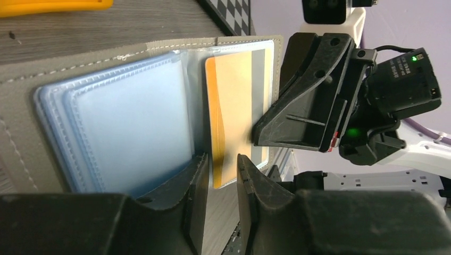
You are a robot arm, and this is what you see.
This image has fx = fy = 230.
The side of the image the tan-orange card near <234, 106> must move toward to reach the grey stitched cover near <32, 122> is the left.
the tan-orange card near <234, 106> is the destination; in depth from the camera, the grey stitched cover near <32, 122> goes farther
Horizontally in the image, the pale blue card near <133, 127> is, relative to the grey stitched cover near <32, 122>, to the right.
